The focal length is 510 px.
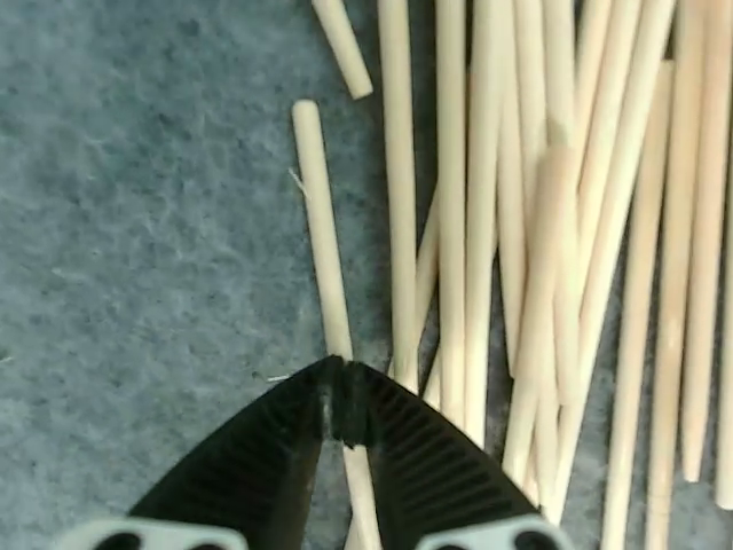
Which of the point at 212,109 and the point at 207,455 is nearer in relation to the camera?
the point at 207,455

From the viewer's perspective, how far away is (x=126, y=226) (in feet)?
0.39

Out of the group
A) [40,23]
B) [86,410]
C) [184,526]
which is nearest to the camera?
[184,526]

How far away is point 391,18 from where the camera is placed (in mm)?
106

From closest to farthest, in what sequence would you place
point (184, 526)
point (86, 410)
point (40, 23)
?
point (184, 526) < point (40, 23) < point (86, 410)

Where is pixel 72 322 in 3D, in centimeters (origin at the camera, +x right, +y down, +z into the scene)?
(-7.4, 1.1, 12.5)

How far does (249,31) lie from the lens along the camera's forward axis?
0.11 m

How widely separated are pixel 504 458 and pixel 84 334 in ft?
0.36

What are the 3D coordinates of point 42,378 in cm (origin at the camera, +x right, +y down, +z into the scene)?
(-8.4, 2.6, 12.8)

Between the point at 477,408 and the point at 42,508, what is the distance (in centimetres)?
11.9

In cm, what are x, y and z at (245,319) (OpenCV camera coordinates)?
(-3.3, 1.1, 12.6)

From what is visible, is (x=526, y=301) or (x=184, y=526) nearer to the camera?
(x=184, y=526)

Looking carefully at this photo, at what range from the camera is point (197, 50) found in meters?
0.11

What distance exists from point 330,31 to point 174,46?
0.03 metres

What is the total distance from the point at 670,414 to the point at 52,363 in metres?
0.15

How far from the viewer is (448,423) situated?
10.2cm

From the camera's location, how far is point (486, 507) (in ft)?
0.27

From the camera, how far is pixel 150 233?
0.12 meters

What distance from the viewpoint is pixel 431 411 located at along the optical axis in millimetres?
106

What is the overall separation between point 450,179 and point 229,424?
2.71 inches

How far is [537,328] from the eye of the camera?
120mm

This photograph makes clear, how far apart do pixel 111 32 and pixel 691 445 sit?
0.553 ft

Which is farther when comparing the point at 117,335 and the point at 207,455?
the point at 117,335
